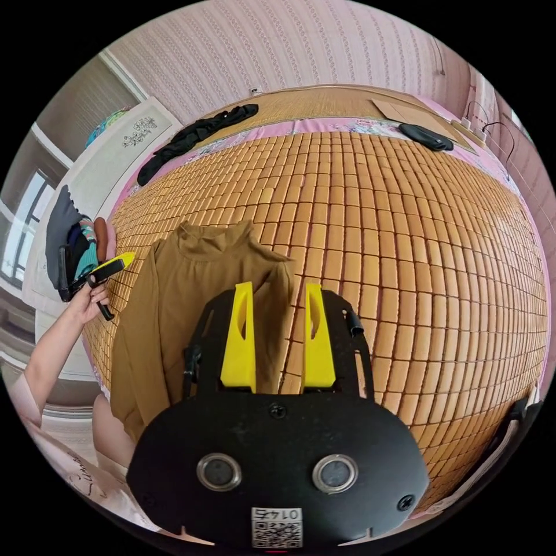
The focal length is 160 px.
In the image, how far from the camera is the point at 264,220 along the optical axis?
255 mm

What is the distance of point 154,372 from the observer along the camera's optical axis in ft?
0.736

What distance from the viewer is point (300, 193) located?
254mm

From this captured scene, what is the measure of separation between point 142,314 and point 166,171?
0.679m

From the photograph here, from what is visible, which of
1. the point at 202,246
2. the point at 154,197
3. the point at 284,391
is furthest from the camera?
the point at 154,197

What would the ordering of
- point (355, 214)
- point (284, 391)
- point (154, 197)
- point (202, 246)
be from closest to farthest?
point (284, 391) → point (355, 214) → point (202, 246) → point (154, 197)

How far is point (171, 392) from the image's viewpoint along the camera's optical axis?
209mm

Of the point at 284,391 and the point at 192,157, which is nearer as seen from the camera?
the point at 284,391

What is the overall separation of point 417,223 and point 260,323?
0.896ft

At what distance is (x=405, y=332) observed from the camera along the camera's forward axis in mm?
150

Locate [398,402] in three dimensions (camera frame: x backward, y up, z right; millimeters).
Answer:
(-126, -138, 141)

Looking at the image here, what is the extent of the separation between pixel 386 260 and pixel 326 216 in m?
0.108

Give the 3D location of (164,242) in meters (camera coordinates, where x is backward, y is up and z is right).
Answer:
(-0.335, 0.101, -0.279)

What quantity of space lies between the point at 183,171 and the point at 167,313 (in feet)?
1.726

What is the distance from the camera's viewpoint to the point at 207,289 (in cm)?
24.9

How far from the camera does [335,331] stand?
0.255ft

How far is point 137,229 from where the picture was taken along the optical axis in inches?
16.68

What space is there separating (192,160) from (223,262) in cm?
55.4

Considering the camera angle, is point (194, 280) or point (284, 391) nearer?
point (284, 391)

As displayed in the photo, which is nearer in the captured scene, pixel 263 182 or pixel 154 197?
pixel 263 182

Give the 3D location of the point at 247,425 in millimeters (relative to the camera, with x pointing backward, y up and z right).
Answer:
(-39, -45, -10)

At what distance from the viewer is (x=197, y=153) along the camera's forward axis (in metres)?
0.496

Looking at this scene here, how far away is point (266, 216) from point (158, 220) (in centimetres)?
36.7
